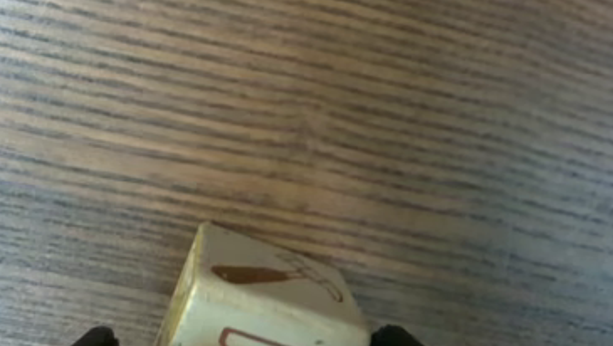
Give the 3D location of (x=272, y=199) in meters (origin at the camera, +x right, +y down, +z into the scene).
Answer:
(-0.007, 0.005, 0.112)

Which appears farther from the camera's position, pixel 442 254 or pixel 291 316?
pixel 442 254

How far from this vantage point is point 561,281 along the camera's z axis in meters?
0.125

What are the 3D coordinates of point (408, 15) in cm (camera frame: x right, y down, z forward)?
(1.9, -3.1, 10.8)

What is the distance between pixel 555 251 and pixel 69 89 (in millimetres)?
106

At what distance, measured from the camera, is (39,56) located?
9.9cm

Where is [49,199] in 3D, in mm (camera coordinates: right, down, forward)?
(-52, 5, 105)

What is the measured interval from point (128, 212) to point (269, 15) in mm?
48

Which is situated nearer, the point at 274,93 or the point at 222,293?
the point at 222,293

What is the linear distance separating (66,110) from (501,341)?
105 millimetres

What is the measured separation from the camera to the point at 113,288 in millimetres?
111

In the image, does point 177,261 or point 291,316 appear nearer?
point 291,316

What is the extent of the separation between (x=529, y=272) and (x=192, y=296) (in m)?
0.076

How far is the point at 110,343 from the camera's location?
0.284 ft

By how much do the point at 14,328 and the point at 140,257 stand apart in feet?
0.102

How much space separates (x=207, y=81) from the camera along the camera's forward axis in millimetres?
105

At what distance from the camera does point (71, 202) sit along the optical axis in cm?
10.6

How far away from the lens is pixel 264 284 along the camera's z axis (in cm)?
9.3

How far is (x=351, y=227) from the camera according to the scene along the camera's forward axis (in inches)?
4.54

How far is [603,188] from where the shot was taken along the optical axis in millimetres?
122
